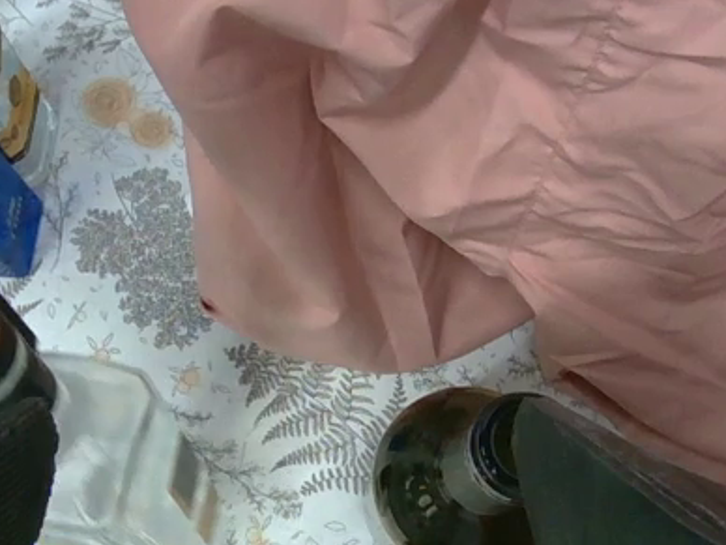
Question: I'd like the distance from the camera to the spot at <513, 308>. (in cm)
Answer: ~51.1 centimeters

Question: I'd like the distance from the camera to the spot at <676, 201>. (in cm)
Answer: ~32.6 centimeters

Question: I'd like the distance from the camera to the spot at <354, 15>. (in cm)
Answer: ~28.5 centimeters

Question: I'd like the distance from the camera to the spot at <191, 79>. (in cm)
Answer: ~30.2 centimeters

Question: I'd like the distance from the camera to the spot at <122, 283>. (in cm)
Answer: ~52.9 centimeters

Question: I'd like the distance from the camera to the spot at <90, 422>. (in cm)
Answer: ~27.4 centimeters

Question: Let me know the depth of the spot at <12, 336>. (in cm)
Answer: ~22.3 centimeters

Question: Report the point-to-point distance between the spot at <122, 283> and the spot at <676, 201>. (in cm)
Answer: ~34.8 centimeters

